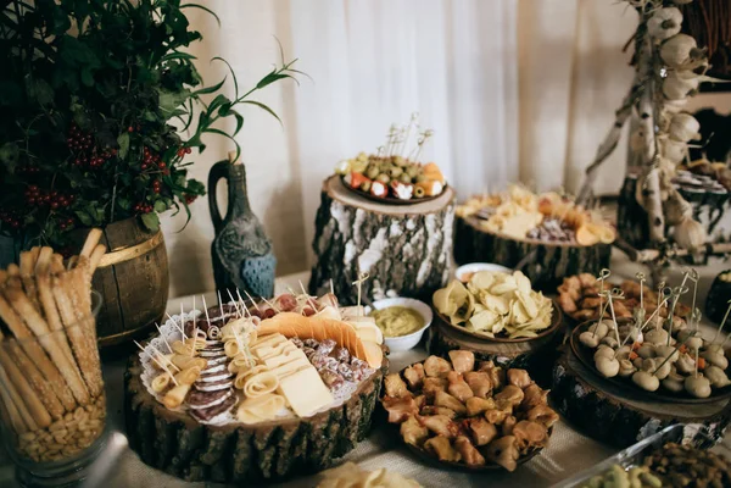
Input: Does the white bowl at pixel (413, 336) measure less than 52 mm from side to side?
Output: Nope
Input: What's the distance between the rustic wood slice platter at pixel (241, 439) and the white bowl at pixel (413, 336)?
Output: About 388 mm
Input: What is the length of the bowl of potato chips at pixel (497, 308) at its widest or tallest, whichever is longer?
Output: About 206 mm
